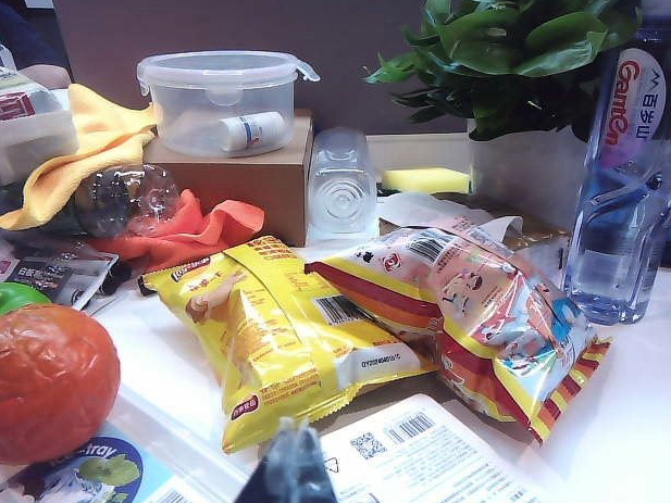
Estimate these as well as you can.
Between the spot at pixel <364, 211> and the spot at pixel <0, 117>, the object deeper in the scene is the spot at pixel <364, 211>.
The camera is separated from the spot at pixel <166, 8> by 0.661 meters.
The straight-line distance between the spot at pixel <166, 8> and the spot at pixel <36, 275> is 0.417 meters.
